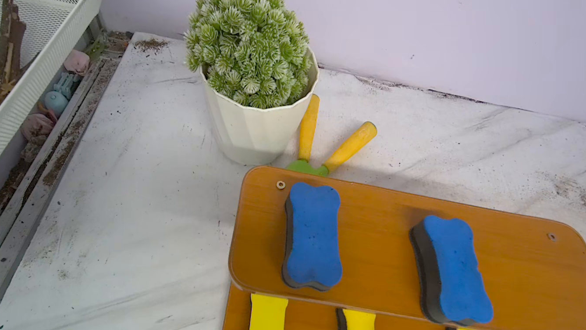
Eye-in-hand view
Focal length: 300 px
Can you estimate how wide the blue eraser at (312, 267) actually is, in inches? 1.4
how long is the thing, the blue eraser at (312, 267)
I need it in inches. 2.7
